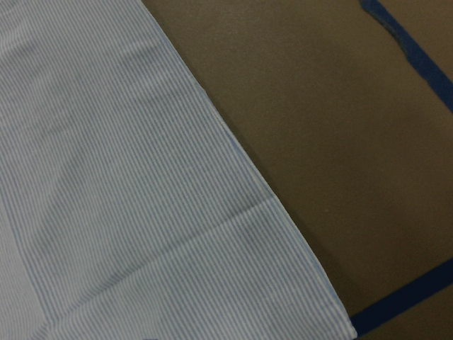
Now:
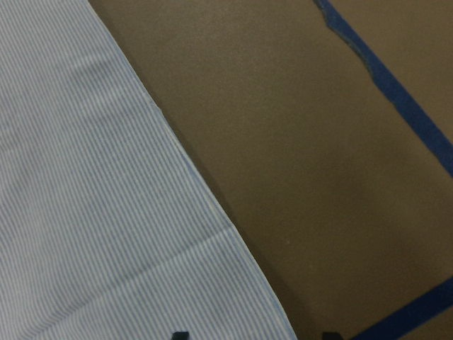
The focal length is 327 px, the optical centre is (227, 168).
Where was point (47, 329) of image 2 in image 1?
[106, 289]
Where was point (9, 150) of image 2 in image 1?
[66, 130]
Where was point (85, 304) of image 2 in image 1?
[141, 267]
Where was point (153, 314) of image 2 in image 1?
[203, 275]
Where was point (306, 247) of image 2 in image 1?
[344, 214]
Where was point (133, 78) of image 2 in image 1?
[178, 62]
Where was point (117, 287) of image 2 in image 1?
[169, 251]
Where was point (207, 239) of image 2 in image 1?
[251, 207]
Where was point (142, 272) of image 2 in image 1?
[192, 238]
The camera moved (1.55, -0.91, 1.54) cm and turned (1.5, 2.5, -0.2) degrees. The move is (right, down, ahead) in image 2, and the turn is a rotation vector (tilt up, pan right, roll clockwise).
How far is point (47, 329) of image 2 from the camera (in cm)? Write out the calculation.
Same point in image 1: (106, 289)
Lens distortion: small
With the camera's turn undone = (106, 289) rotated by (-1.5, -2.5, 0.2) degrees = (88, 301)
Shift in x = 88 - 47 = 41 px
Pixels from centre = 88 - 227 = -139 px
Depth = (focal length · move right - pixels from centre · move ahead) / shift = (327 · 1.55 - (-139) · 1.54) / 41 = (506.85 - (-214.06)) / 41 = 720.91 / 41 = 17.6 cm
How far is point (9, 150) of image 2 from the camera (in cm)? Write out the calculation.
Same point in image 1: (66, 130)
Lens distortion: small
With the camera's turn undone = (66, 130) rotated by (-1.5, -2.5, 0.2) degrees = (48, 137)
Shift in x = 48 - 9 = 39 px
Pixels from centre = 48 - 227 = -179 px
Depth = (focal length · move right - pixels from centre · move ahead) / shift = (327 · 1.55 - (-179) · 1.54) / 39 = (506.85 - (-275.66)) / 39 = 782.51 / 39 = 20.1 cm
